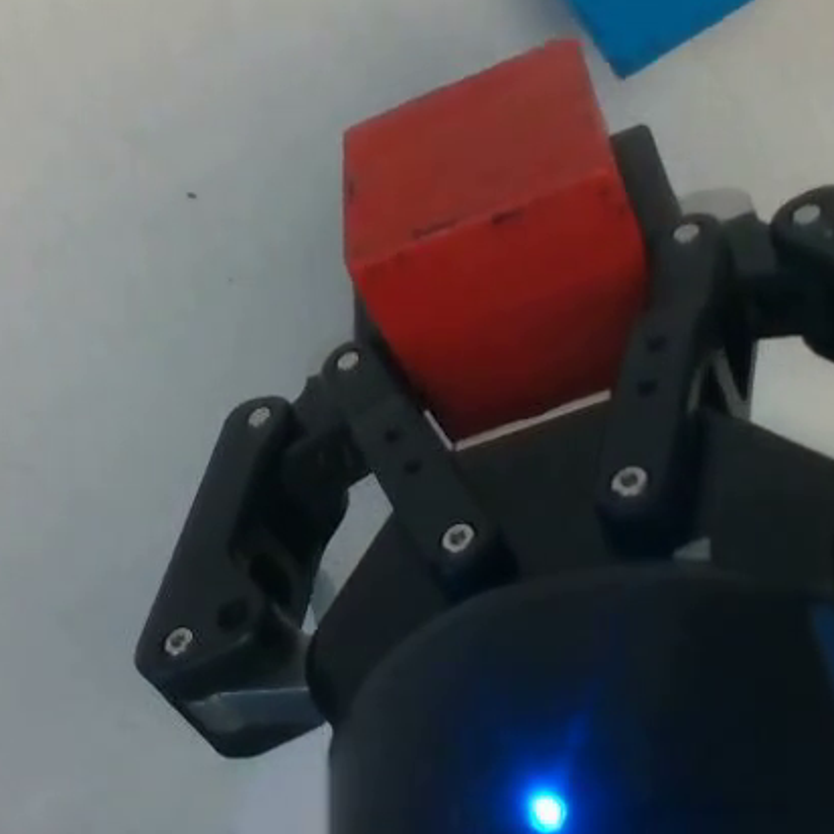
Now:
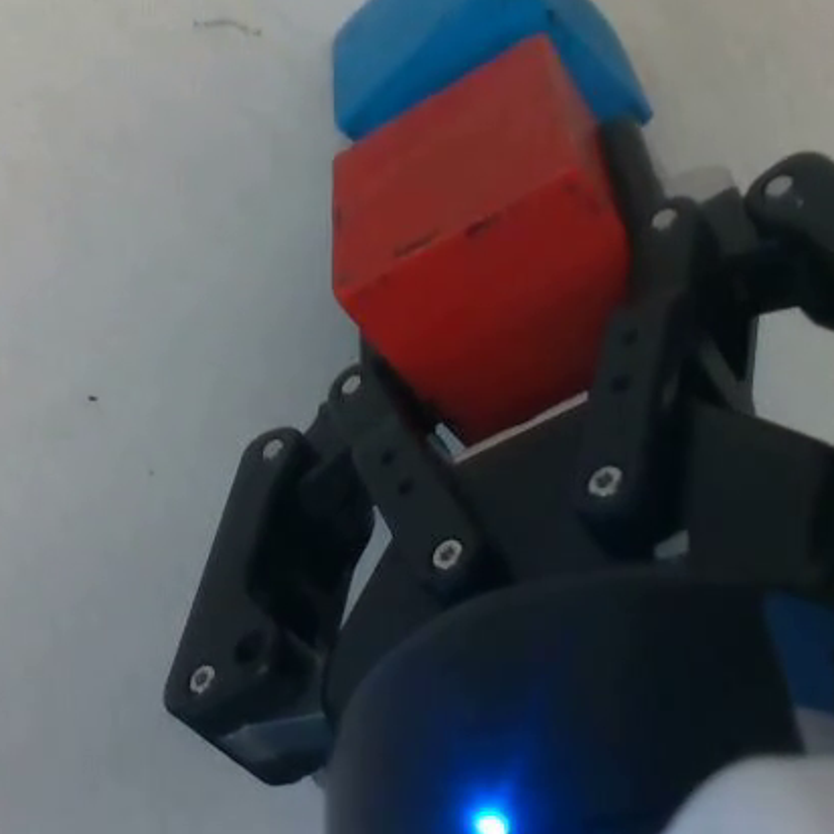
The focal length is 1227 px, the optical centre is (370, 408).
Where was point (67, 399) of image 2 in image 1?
[166, 193]
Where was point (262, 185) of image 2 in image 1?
[399, 0]
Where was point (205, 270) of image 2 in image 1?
[327, 79]
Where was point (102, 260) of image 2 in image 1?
[231, 53]
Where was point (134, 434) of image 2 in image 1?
[222, 239]
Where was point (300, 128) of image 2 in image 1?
out of view
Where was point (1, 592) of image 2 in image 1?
[58, 383]
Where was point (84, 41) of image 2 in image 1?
out of view
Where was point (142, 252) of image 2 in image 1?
[271, 51]
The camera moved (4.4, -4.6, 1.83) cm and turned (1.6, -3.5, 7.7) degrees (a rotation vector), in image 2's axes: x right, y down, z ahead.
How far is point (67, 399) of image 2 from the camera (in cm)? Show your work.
Same point in image 1: (166, 193)
Lens distortion: small
With the camera's turn undone = (166, 193) rotated by (-1.6, 3.5, -7.7) degrees = (219, 254)
Parallax in x = 219 - 67 = 152 px
Pixels from centre = 219 - 370 = -151 px
Depth = (focal length * move right - pixels from centre * move ahead) / parallax = (1227 * 4.4 - (-151) * 1.83) / 152 = (5398.8 - (-276.33)) / 152 = 5675.13 / 152 = 37.3 cm
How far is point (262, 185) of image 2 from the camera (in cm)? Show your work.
Same point in image 1: (399, 0)
Lens distortion: small
With the camera's turn undone = (399, 0) rotated by (-1.6, 3.5, -7.7) degrees = (421, 32)
Parallax in x = 421 - 262 = 159 px
Pixels from centre = 421 - 370 = 51 px
Depth = (focal length * move right - pixels from centre * move ahead) / parallax = (1227 * 4.4 - 51 * 1.83) / 159 = (5398.8 - 93.33) / 159 = 5305.47 / 159 = 33.4 cm
